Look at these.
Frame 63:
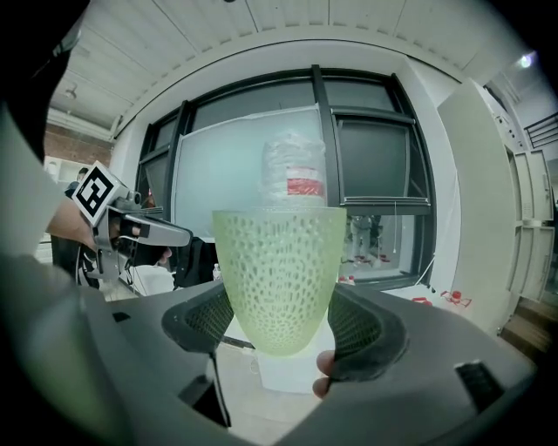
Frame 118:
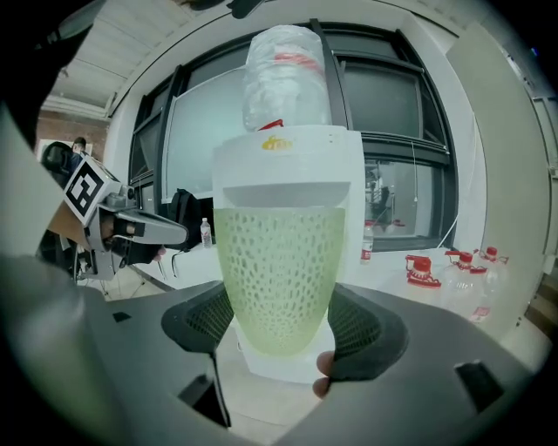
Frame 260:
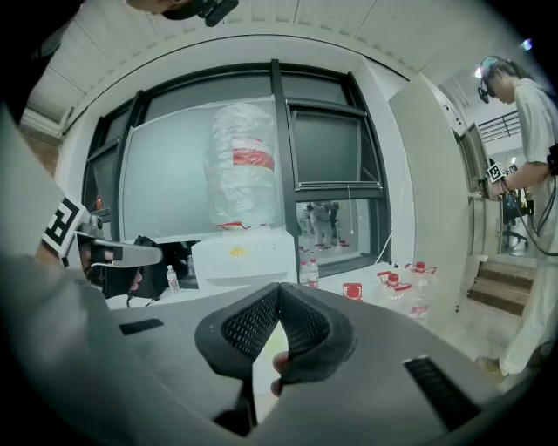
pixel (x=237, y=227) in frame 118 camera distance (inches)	2
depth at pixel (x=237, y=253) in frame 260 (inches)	14
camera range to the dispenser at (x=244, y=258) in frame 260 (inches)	14
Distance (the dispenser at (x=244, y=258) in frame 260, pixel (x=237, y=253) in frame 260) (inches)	1
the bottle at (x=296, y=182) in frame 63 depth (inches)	17
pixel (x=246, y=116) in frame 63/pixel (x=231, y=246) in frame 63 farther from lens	pixel (x=246, y=116) in frame 63
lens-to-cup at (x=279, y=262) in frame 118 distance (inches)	2
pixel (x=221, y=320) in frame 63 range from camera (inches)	3
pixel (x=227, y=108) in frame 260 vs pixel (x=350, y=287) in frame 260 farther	pixel (x=350, y=287) in frame 260
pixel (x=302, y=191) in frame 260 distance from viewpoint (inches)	38
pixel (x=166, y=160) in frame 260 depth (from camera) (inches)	36
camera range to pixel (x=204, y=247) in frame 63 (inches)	43
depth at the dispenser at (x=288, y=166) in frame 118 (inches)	9
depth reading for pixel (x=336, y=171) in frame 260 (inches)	44
